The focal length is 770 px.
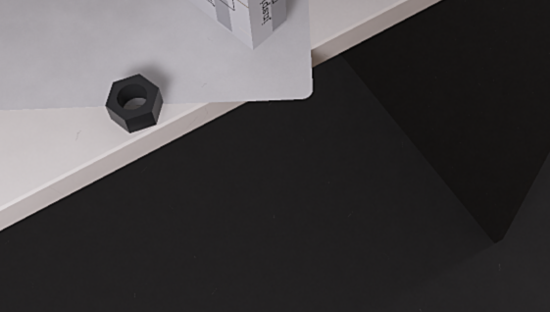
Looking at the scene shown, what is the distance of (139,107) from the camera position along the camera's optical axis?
0.594m

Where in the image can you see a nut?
[129,92]

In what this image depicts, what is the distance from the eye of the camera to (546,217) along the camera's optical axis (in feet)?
5.053

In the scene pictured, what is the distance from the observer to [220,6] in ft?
2.064

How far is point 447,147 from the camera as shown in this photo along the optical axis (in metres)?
1.493

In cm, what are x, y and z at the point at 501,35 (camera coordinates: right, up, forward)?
(33.1, 17.6, 114.2)

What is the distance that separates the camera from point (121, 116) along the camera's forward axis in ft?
1.937

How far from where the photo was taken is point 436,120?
4.842 feet

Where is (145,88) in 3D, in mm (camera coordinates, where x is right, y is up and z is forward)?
(-102, 53, 602)

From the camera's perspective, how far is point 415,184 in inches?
62.46

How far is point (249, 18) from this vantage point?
60.3cm
